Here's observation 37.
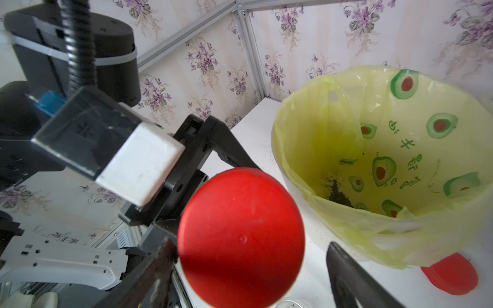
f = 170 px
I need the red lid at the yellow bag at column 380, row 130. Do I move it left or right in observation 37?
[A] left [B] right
B
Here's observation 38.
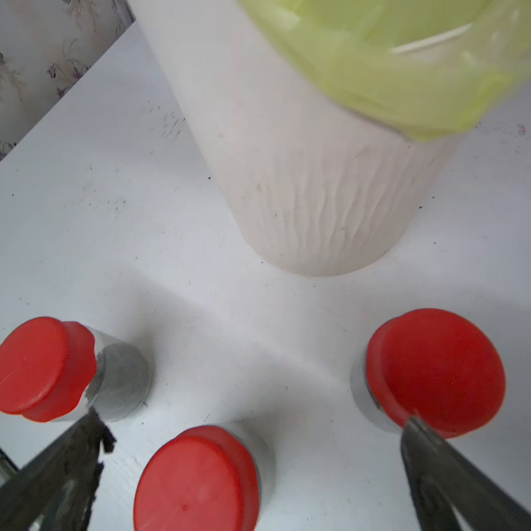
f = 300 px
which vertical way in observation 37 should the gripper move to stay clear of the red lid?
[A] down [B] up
A
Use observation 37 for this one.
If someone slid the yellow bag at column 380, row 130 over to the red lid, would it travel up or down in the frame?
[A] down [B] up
A
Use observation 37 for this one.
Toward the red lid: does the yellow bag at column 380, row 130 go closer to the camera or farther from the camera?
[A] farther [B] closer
B
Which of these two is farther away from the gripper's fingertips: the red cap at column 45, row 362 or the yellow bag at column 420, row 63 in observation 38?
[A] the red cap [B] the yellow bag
A
